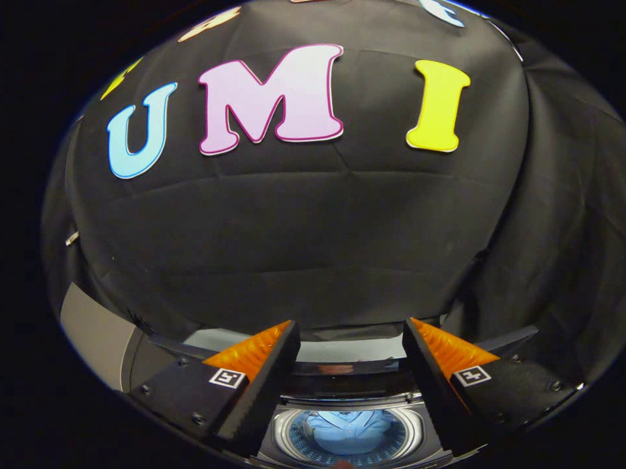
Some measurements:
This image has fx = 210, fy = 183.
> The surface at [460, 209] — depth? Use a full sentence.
The estimated depth of the surface at [460, 209] from the camera is 52.2 cm.
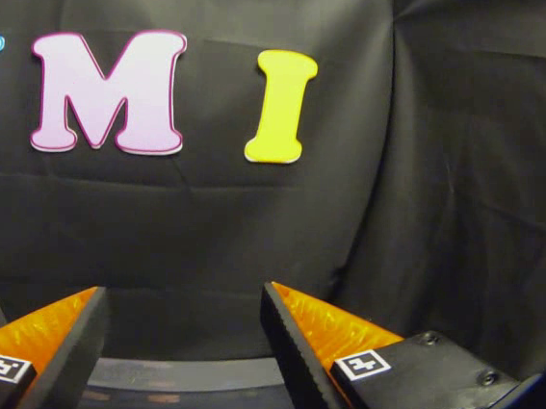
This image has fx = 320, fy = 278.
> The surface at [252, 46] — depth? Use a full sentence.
The estimated depth of the surface at [252, 46] from the camera is 64.6 cm.
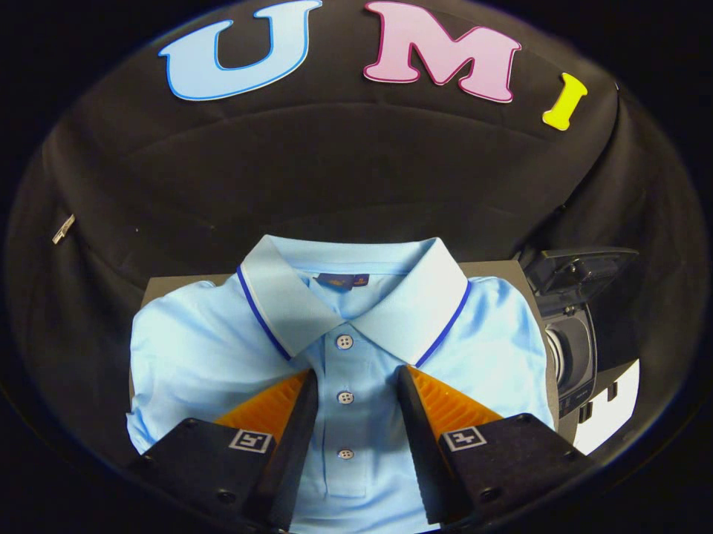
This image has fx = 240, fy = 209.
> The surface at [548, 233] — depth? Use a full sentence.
The estimated depth of the surface at [548, 233] from the camera is 87.7 cm.
